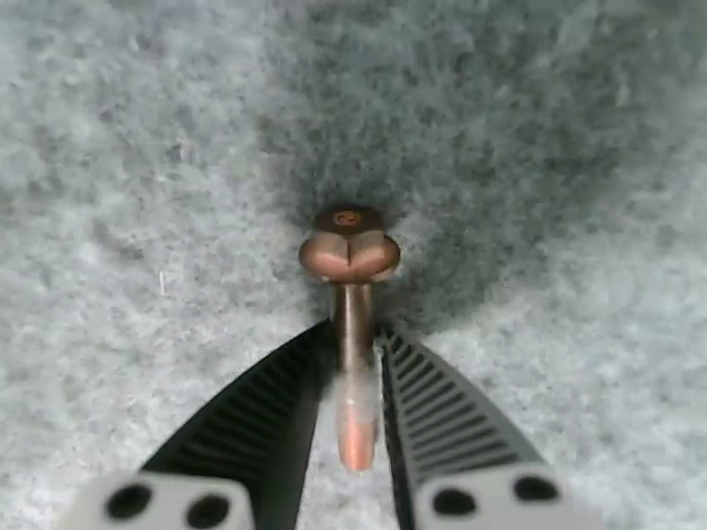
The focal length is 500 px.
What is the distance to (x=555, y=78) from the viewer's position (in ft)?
0.304

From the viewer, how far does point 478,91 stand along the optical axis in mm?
94

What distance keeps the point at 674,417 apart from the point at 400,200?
8.9 centimetres

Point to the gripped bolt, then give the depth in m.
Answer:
[351,304], 0.107 m

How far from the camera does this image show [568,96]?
9.4cm

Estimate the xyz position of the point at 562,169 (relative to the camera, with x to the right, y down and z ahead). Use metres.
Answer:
(0.042, -0.019, 0.099)

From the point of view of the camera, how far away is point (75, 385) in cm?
13.2

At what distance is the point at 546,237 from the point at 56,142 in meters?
0.104

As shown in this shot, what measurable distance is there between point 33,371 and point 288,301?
0.073m

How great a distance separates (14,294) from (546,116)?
126mm

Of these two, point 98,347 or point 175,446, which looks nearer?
point 175,446

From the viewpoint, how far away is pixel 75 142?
0.104 meters

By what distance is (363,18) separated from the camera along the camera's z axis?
90mm

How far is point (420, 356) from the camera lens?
0.110m

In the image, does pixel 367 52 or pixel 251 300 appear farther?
pixel 251 300

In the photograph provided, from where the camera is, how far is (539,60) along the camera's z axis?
0.300ft

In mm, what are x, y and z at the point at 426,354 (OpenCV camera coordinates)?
(16, 20, 110)
